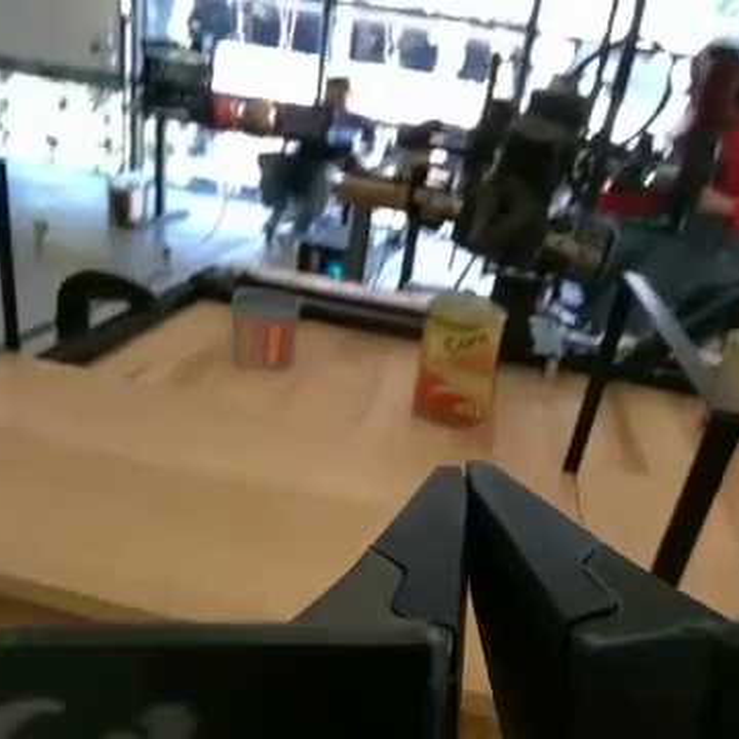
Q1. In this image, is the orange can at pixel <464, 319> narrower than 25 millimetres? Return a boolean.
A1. false

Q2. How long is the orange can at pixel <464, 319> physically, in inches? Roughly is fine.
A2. approximately 4 inches

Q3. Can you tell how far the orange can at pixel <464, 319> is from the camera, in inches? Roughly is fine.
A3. approximately 21 inches

